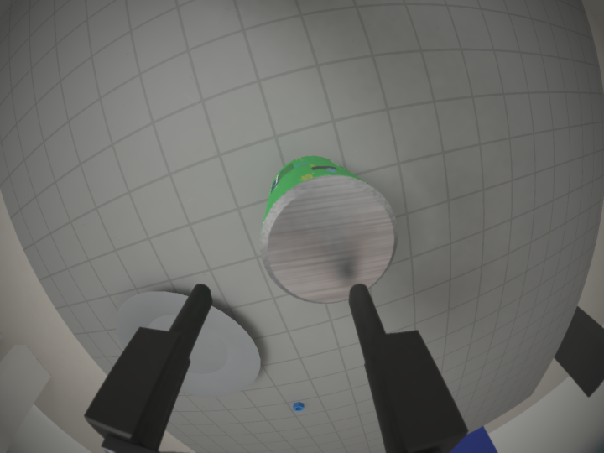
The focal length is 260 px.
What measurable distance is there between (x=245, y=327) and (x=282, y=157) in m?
0.193

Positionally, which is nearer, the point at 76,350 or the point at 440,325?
the point at 440,325

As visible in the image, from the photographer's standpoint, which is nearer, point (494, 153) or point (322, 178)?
point (322, 178)

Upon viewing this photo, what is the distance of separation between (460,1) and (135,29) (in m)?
0.329

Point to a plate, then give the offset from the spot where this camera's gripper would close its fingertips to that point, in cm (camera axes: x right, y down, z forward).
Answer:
[213,351], offset (-9.9, 12.0, 16.0)

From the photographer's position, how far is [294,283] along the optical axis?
5.39 inches

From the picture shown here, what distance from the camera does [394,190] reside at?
237 millimetres

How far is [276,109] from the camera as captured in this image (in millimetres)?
205

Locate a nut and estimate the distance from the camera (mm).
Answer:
(298, 406), 337 mm

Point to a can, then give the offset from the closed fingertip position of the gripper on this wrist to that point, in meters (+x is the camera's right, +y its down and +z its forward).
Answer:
(325, 231), offset (0.023, -0.033, -0.001)

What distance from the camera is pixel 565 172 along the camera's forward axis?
0.794 feet

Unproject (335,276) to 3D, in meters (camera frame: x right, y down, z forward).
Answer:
(0.018, 0.026, 0.137)

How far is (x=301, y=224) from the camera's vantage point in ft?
0.412

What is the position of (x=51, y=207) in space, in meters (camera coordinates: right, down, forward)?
(-0.301, -0.023, 0.213)

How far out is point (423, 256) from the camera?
0.266 meters

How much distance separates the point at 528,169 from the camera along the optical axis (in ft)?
0.780

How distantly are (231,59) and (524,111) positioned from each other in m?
0.325

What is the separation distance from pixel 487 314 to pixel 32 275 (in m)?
2.169

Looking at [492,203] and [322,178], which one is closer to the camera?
[322,178]

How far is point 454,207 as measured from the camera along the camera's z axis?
0.248 metres
